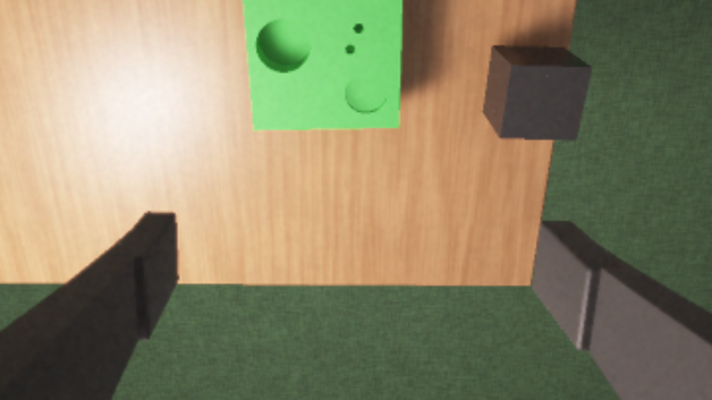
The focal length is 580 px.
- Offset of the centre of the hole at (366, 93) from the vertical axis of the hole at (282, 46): 3 inches
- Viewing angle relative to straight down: 29°
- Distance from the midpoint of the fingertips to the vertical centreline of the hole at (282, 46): 2 inches
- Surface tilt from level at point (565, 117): 0°
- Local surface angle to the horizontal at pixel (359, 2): 0°
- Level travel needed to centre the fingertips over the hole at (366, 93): 3 inches
